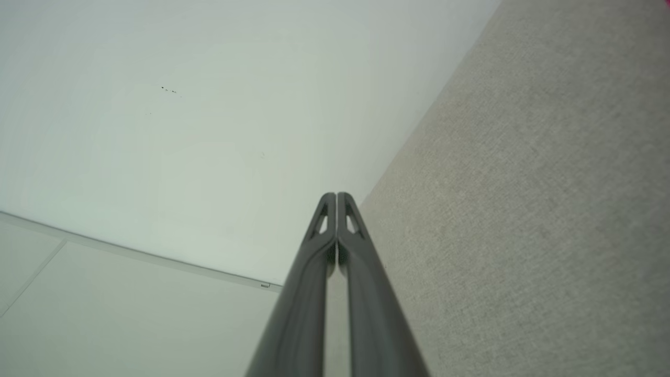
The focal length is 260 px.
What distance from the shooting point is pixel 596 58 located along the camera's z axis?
16.5 centimetres

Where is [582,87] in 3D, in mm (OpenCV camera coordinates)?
(172, -68, 169)

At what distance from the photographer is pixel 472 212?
0.225 meters

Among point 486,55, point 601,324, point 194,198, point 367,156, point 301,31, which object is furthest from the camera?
point 194,198

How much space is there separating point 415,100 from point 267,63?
0.336 m

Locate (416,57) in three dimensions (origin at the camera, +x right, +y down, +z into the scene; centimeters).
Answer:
(17.0, -26.3, 52.0)

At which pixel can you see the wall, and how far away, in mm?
(182, 104), 639 mm

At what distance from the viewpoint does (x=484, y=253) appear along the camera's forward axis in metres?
0.200

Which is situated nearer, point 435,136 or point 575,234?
point 575,234

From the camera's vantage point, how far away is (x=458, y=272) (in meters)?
0.218

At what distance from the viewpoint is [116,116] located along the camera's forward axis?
65.5cm

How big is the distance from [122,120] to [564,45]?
2.872ft

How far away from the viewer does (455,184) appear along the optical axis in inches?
10.30

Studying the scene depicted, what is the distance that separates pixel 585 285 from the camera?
5.30 inches

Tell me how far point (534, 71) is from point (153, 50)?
0.711 meters

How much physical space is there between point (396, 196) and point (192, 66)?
0.544 metres

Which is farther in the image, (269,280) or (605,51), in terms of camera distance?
(269,280)

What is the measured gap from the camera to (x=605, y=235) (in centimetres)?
13.3
